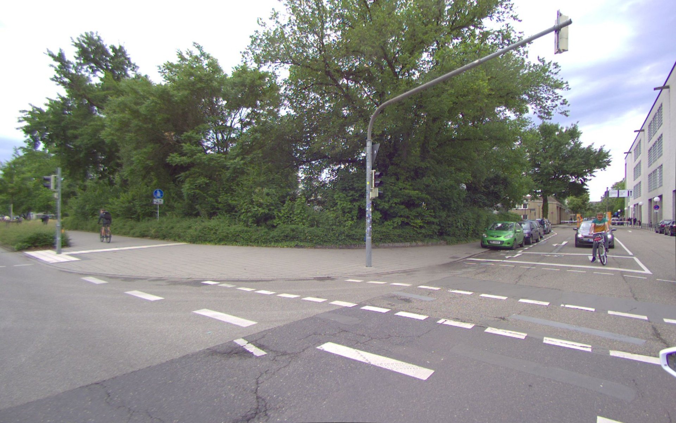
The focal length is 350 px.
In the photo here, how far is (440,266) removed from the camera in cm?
1143

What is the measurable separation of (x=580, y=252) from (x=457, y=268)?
8.06 m

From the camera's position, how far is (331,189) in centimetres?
2004

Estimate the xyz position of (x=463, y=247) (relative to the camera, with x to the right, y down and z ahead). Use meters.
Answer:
(6.10, 1.62, 17.24)

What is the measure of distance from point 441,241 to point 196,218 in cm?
1388

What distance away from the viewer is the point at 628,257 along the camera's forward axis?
13345 mm

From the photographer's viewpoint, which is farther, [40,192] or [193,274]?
[40,192]

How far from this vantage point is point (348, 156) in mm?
22792

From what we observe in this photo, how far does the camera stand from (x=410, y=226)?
62.5ft

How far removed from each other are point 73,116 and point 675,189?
63.7 m

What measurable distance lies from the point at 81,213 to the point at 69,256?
1005 inches

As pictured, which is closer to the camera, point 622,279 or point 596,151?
point 622,279

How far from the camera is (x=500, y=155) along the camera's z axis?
3026 cm

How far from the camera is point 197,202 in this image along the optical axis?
19.4 metres

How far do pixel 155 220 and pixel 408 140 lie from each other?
16.1 metres

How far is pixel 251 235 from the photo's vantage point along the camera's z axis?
17.0m

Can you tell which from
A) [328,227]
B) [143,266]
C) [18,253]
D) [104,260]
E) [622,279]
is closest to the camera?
[622,279]

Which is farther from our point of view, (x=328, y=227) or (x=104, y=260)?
(x=328, y=227)

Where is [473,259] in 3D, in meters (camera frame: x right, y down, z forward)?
(5.03, 1.67, 13.14)

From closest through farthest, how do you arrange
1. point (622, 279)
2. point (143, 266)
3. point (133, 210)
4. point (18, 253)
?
point (622, 279) → point (143, 266) → point (18, 253) → point (133, 210)

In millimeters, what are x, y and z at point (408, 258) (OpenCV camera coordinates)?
(2573, 1621, 13140)

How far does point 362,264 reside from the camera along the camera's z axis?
11.4 m

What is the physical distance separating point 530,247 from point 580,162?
188ft
